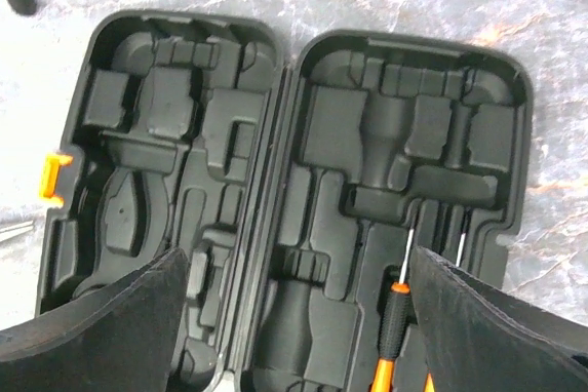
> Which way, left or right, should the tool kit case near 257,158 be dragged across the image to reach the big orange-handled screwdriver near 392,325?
Right.
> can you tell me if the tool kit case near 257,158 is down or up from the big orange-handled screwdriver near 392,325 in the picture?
Up.
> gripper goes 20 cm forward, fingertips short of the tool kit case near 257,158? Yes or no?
No.
